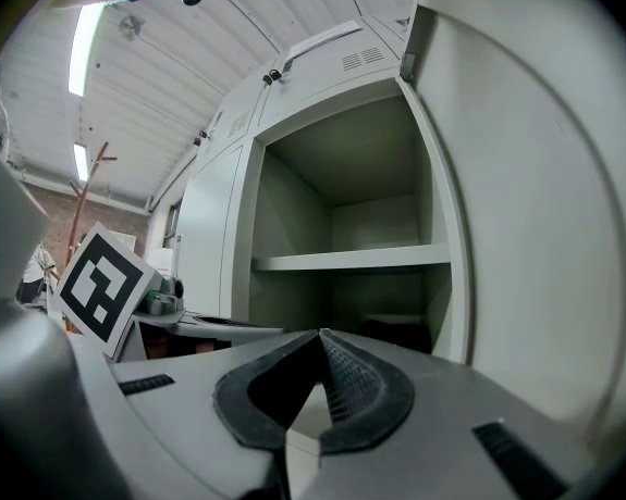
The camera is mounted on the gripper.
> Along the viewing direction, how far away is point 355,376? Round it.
7 centimetres or so.
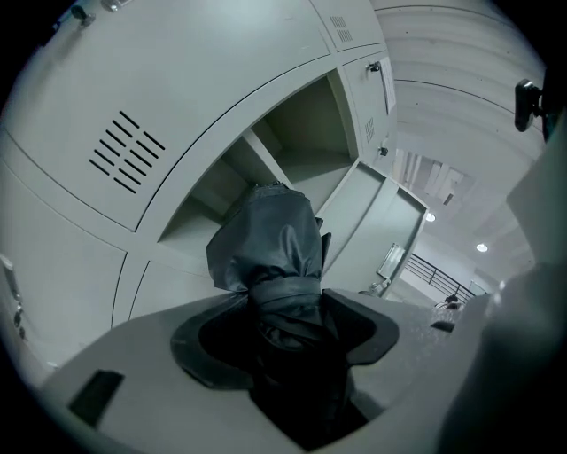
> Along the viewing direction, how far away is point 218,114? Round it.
11 centimetres or so.
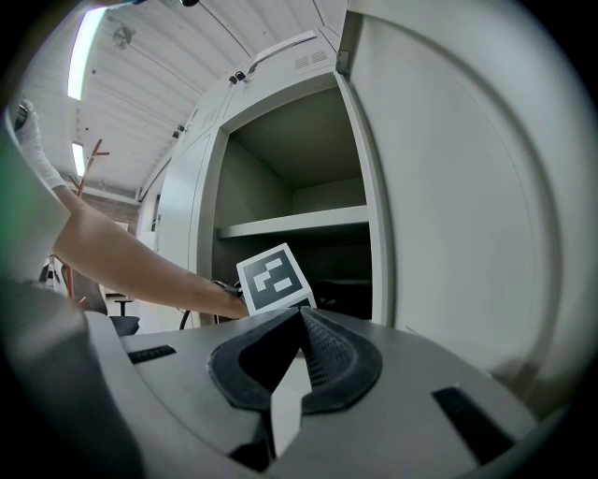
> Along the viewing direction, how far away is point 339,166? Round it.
43 centimetres or so.
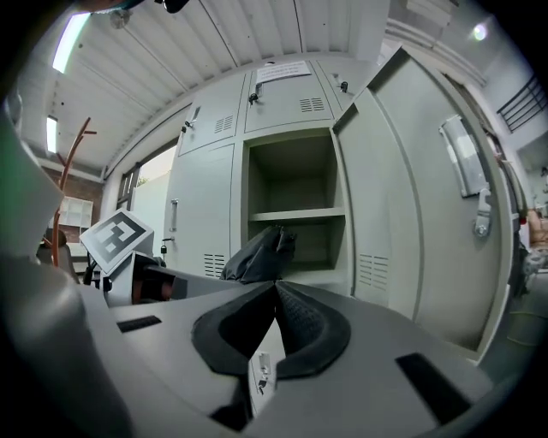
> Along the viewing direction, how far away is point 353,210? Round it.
26 centimetres or so.
